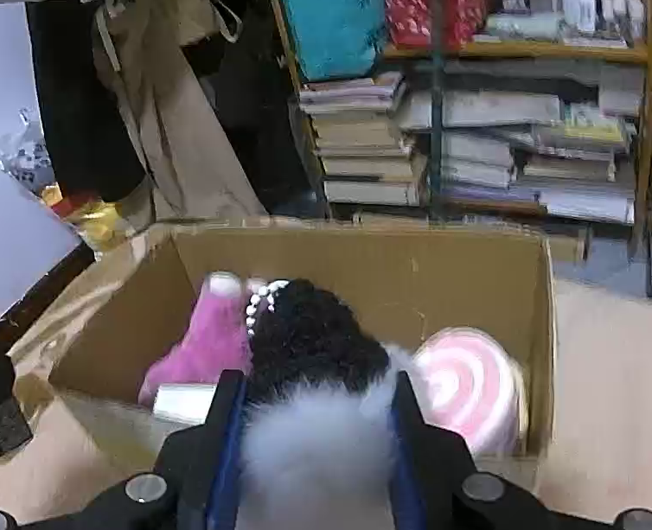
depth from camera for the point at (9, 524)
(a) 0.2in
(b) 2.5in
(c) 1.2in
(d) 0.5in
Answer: b
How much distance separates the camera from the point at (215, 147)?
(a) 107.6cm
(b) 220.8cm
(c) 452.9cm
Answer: a
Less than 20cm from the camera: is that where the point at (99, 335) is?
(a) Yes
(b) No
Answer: b
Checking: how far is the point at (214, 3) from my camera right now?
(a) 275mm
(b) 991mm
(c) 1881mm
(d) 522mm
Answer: b
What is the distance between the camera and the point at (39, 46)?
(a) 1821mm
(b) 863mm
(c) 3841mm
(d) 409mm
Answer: b
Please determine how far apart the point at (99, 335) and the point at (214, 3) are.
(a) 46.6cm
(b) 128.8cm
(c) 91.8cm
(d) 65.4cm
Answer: c
